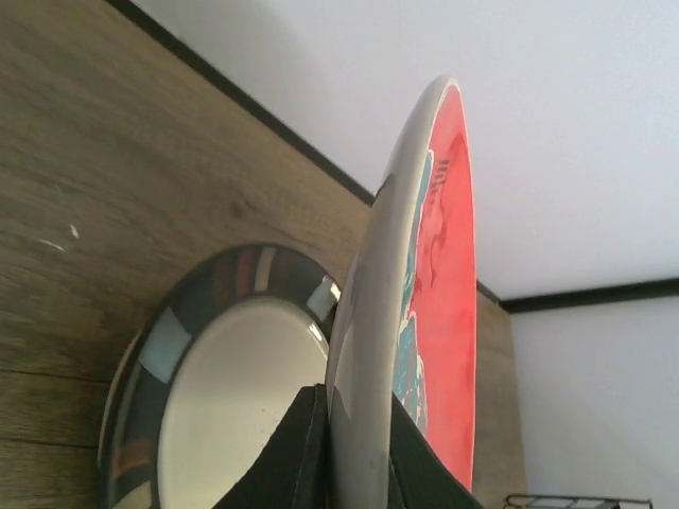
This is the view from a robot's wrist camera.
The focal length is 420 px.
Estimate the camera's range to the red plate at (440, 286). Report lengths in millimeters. 203 millimeters
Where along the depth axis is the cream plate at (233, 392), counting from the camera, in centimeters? 23 centimeters
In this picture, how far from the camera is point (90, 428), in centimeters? 21 centimeters
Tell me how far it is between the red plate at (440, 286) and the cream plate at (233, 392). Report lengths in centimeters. 12 centimeters
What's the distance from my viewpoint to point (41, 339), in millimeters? 202 millimeters
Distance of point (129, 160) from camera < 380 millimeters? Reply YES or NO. YES
